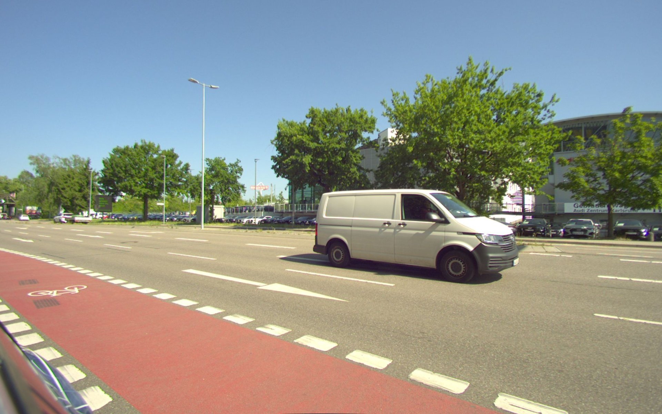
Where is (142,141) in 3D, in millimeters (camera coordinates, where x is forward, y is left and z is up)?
(59393, 31703, 10716)

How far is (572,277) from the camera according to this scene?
7.36 meters

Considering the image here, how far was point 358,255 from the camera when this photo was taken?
8241 millimetres

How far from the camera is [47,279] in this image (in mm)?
7815

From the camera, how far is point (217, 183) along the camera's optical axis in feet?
144

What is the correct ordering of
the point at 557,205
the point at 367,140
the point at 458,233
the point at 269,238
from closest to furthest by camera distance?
1. the point at 458,233
2. the point at 269,238
3. the point at 367,140
4. the point at 557,205

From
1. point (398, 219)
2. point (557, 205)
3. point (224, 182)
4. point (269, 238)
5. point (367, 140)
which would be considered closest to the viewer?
point (398, 219)

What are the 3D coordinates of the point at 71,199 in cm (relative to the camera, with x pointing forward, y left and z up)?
(7980, 5910, 151)

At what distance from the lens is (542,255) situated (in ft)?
36.1

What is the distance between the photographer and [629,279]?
724cm

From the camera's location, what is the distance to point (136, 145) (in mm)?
60560

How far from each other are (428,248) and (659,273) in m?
5.28

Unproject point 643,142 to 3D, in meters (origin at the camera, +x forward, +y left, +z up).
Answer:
(18.02, -16.64, 3.22)

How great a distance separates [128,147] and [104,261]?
53.4 meters

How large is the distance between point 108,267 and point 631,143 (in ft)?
80.1

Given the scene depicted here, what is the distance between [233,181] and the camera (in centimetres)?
4446

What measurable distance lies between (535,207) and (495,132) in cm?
2736

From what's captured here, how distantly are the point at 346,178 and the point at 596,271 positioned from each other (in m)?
23.8

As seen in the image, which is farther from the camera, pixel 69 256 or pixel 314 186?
pixel 314 186

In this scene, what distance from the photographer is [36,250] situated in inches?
559

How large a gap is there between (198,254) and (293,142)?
17788 millimetres

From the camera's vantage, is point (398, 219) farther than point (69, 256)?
No
